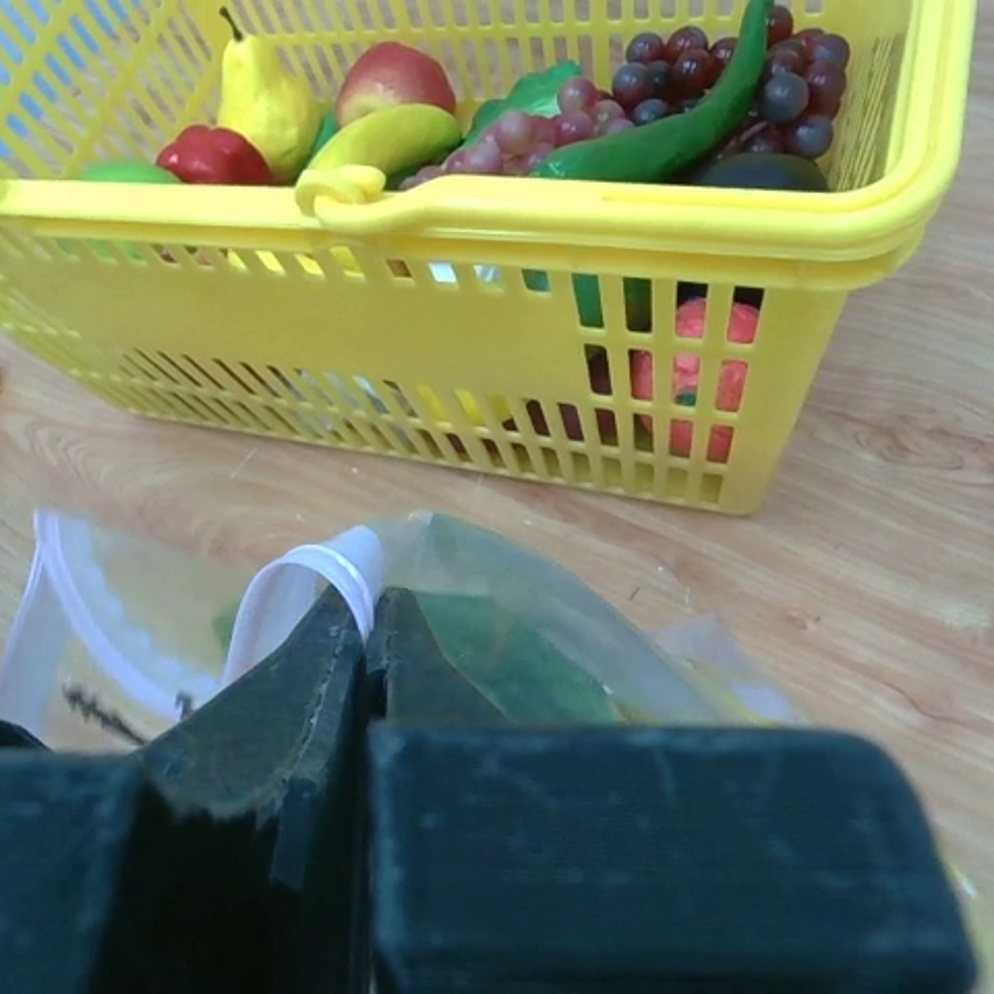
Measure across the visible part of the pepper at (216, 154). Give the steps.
Physical size ≈ 5.7 cm
Edge pixels: (162, 153), (262, 156)
Apparent size = √((262 - 162)² + (156 - 153)²) = 100 px
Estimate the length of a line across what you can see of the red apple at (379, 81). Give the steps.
Physical size ≈ 6.4 cm
Edge pixels: (340, 87), (446, 72)
Apparent size = √((446 - 340)² + (87 - 72)²) = 107 px
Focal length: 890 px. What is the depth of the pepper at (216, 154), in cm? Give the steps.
Depth = focal length × physical size / apparent size = 890 × 5.7 / 100 = 50.7 cm
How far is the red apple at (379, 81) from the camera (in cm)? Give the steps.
Depth = focal length × physical size / apparent size = 890 × 6.4 / 107 = 53.2 cm
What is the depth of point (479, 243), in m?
0.241
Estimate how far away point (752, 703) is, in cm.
38.0
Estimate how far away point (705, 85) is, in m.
0.428
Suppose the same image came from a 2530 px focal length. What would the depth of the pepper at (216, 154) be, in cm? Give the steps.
Depth = focal length × physical size / apparent size = 2530 × 5.7 / 100 = 144.2 cm
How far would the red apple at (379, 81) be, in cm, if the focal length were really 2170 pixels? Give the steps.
Depth = focal length × physical size / apparent size = 2170 × 6.4 / 107 = 129.8 cm
